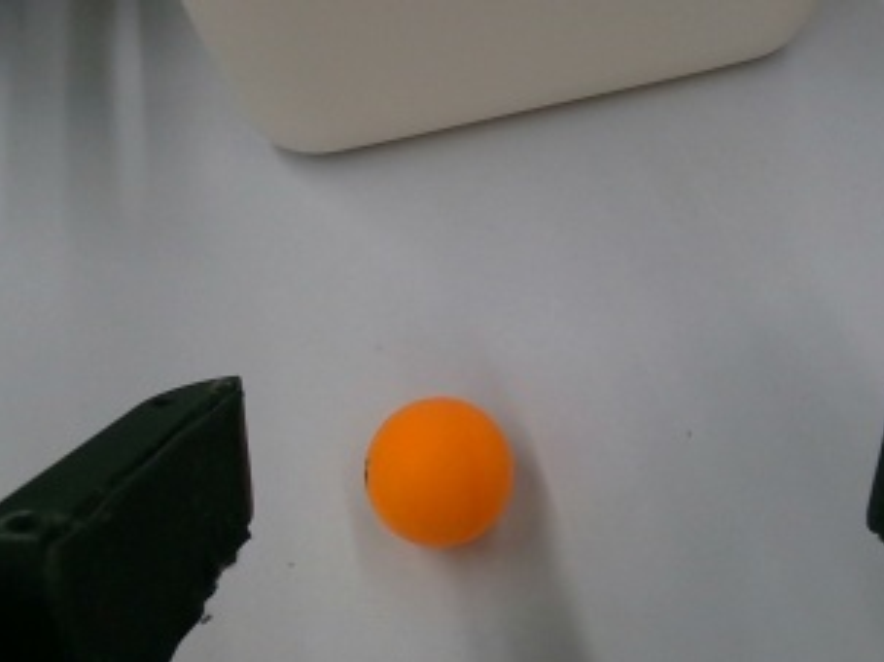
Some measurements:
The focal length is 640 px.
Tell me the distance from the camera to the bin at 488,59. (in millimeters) About 225mm.
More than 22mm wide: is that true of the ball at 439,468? Yes.
